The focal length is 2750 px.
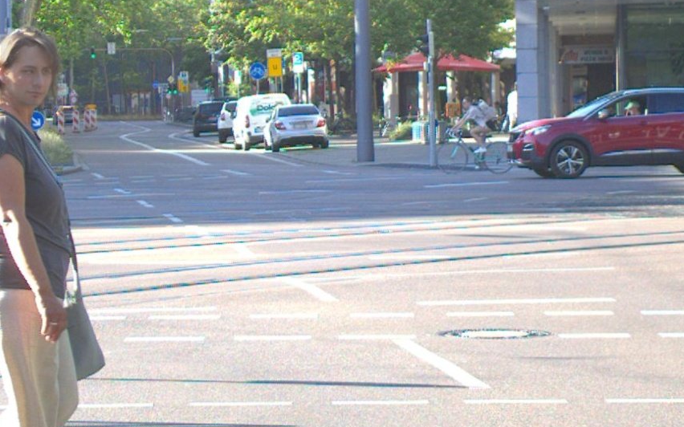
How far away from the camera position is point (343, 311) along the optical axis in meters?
20.4

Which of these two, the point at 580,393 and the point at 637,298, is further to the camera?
the point at 637,298

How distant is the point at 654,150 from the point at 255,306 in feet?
98.6

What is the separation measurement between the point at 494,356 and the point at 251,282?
750 cm

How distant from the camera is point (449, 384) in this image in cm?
1517

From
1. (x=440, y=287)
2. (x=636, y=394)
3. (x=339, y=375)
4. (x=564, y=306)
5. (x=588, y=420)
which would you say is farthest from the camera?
(x=440, y=287)

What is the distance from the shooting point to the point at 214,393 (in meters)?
14.8

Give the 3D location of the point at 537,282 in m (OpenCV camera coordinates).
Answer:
(1.63, 0.57, 23.05)

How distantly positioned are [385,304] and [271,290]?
1.89 m

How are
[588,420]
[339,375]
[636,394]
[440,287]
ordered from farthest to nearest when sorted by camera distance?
[440,287]
[339,375]
[636,394]
[588,420]

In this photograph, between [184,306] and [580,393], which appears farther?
[184,306]

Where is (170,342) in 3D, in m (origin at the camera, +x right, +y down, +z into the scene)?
(-1.12, 0.83, 17.95)

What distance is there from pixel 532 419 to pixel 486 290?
8.74 m

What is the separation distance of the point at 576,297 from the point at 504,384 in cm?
610

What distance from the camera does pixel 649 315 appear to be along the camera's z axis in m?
19.8

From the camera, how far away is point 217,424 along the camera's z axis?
524 inches

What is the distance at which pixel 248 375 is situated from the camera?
15633 mm

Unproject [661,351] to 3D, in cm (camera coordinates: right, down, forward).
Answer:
(198, 85, 1716)

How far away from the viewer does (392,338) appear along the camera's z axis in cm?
1804

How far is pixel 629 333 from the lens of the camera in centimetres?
1841

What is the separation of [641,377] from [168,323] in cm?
470

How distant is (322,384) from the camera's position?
15.2 metres

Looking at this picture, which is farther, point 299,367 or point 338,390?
point 299,367
